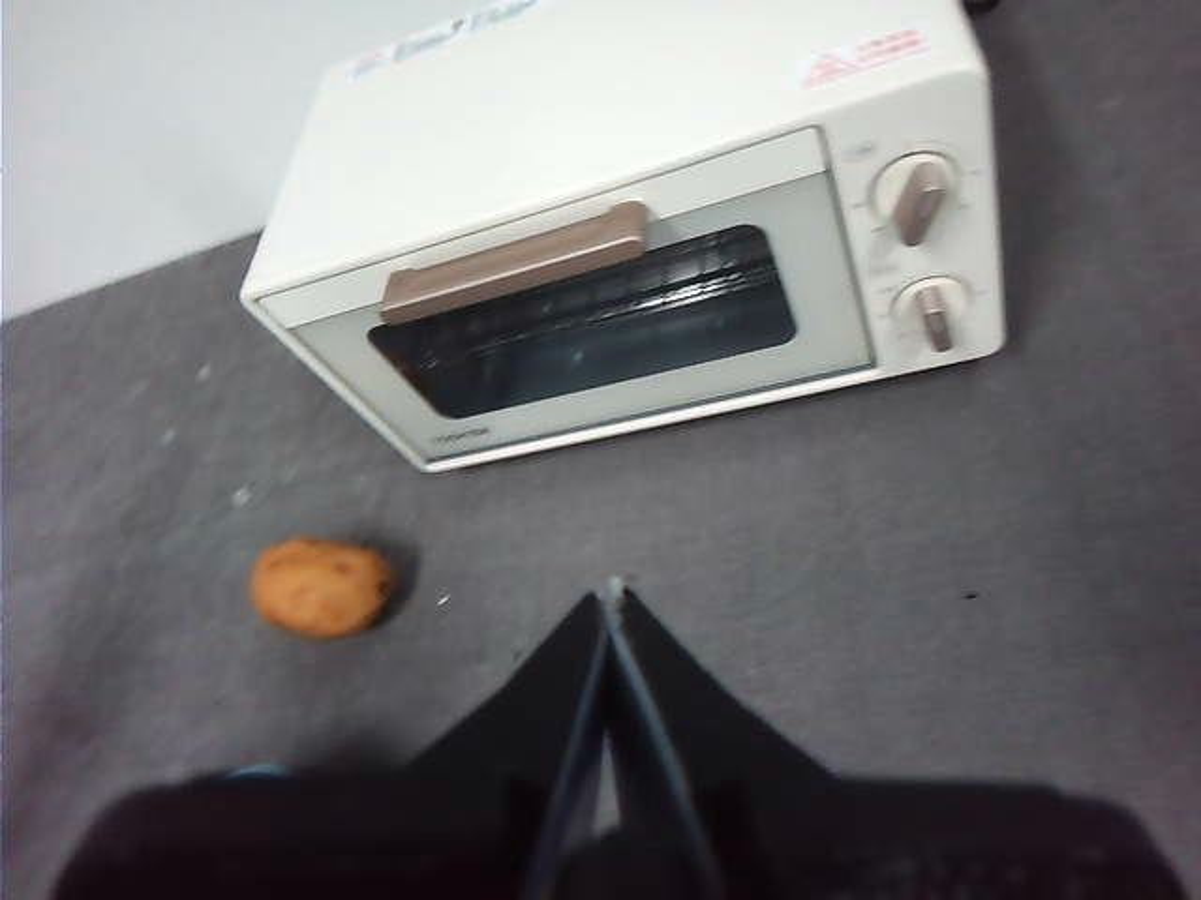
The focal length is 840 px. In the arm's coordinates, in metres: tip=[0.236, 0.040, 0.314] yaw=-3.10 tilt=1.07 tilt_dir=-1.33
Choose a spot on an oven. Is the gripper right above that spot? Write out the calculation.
Oven: at (638, 244)
Spot straight below the gripper: below the image
Gap right in the image: about -0.028 m
Gap up in the image: about 0.229 m
Image right, in the arm's axes = (cos(yaw), sin(yaw)) = (cos(-3.10), sin(-3.10)) = (-0.999, -0.042)
Image up, in the arm's axes = (-sin(yaw), cos(yaw)) = (0.042, -0.999)
Move = gap right * image right + gap up * image up = -0.028 * (-0.999, -0.042) + 0.229 * (0.042, -0.999) = (0.038, -0.228) m
Goal = tip + move = (0.236, 0.040) + (0.038, -0.228) = (0.274, -0.188) m
Length of the move = sqrt(0.038^2 + (-0.228)^2) = 0.231 m
Lined up (within 0.02 m)? 0.231 >= 0.02, so no
